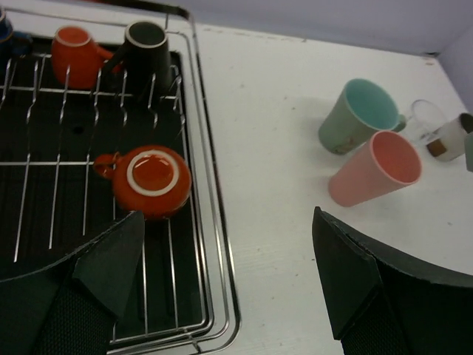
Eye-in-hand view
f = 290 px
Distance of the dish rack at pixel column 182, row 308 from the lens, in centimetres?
Somewhere near 32.6 cm.
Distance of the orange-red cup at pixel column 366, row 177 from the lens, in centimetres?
Somewhere near 40.7 cm.
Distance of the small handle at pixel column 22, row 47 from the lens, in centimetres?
Somewhere near 35.1 cm.
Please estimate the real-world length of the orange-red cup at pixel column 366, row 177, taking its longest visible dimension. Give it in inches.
5.4 in end to end.
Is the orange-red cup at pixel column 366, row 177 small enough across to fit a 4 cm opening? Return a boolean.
False
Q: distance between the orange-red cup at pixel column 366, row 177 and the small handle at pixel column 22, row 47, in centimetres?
Estimated: 47.8 cm.
